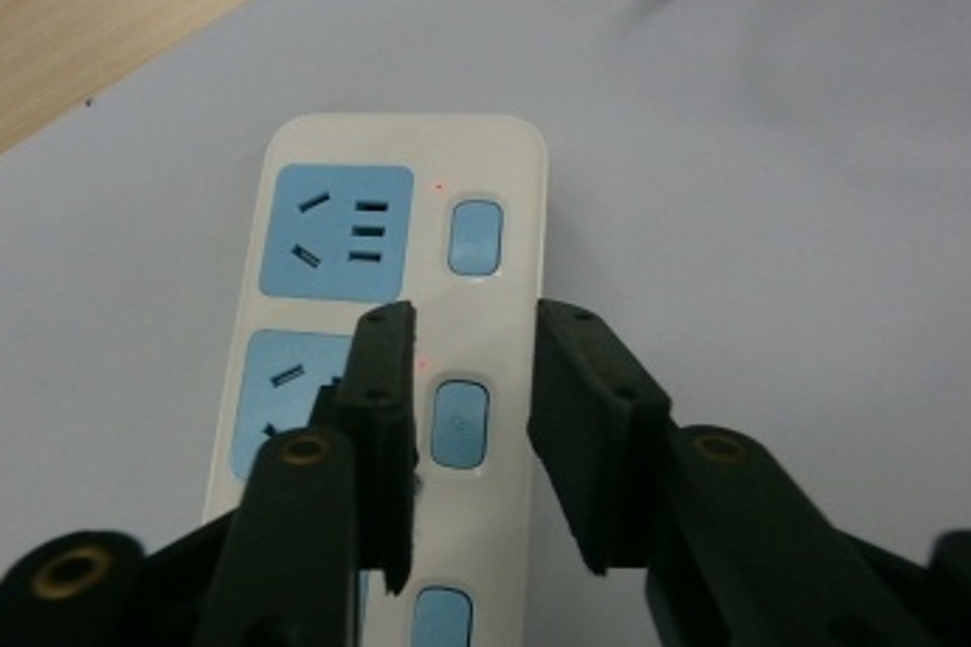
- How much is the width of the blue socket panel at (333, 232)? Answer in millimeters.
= 34
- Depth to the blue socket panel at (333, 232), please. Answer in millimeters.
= 146
